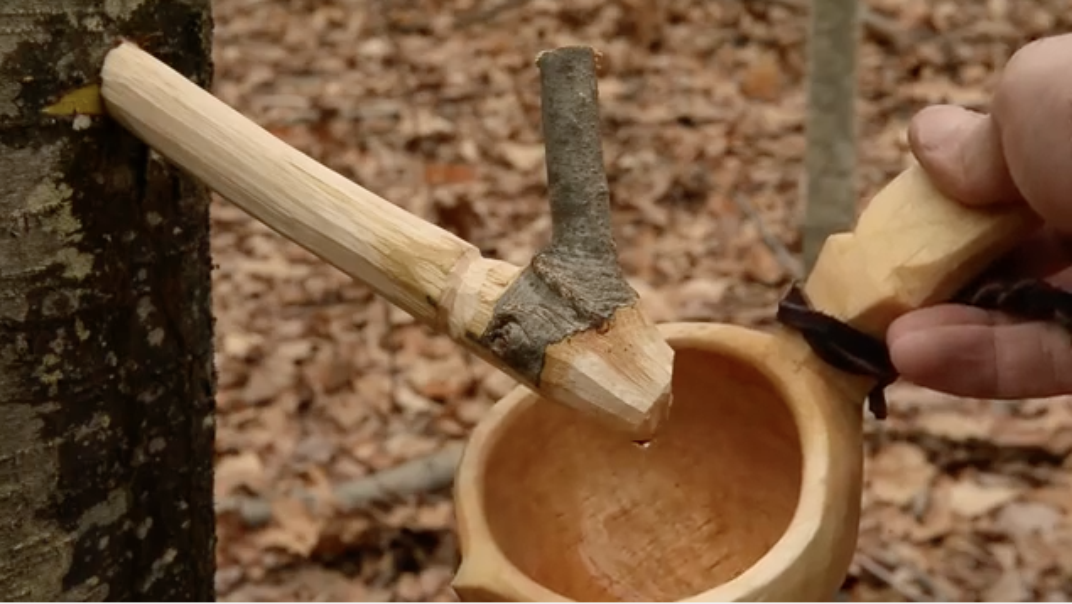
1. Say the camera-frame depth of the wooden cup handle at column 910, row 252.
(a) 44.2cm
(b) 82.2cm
(a)
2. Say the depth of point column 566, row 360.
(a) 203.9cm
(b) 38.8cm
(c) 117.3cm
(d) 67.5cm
(b)
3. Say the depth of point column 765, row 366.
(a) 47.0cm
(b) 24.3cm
(a)
